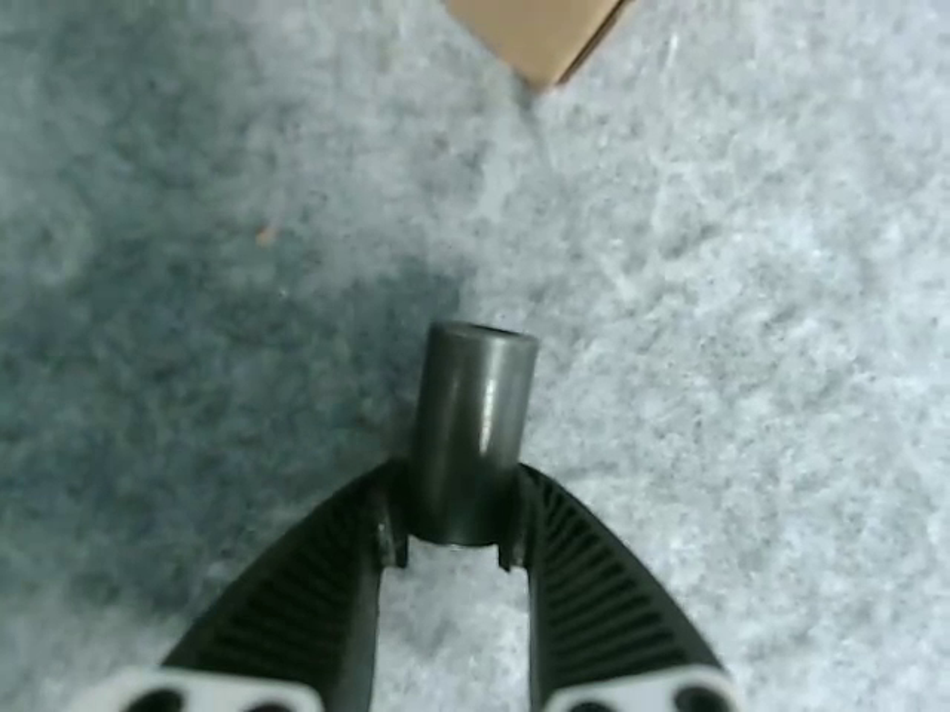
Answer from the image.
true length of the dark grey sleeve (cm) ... 4
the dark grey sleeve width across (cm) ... 2
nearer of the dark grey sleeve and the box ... dark grey sleeve
